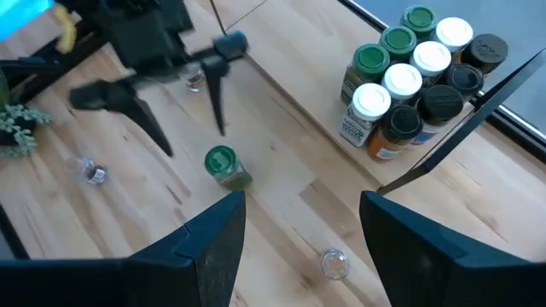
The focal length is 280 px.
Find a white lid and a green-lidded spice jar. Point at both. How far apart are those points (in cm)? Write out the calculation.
White lid: pixel (370, 103), depth ~ 32.9 cm
Green-lidded spice jar: pixel (368, 65), depth ~ 34.5 cm
Gap in the image plane ~ 5.1 cm
Depth gap = 34.5 - 32.9 = 1.6 cm
Total distance = sqrt(gap in the image plane**2 + depth gap**2) = sqrt(5.1**2 + 1.6**2) = 5.3 cm
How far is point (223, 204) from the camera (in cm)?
9.1
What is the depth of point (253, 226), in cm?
44.8
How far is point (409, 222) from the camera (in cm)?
7.7
